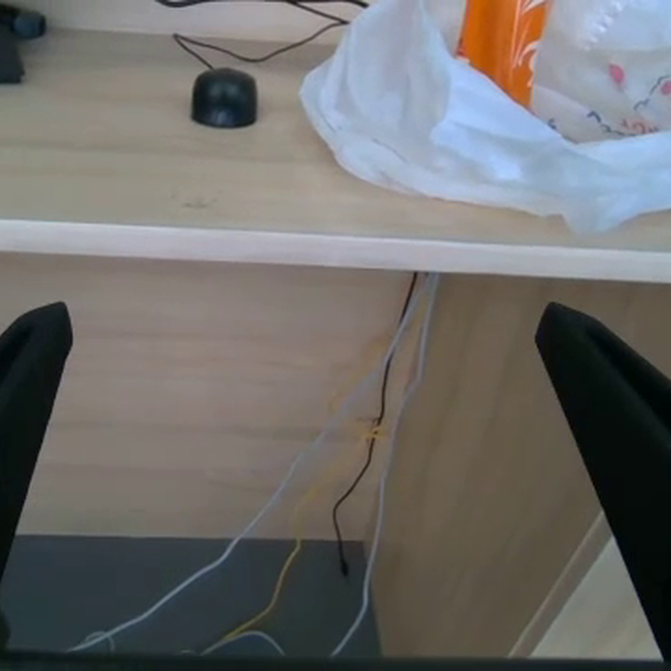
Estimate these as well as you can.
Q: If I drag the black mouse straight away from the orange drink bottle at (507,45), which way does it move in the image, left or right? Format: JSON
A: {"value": "left"}
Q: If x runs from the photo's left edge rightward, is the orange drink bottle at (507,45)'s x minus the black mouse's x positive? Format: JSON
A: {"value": "yes"}
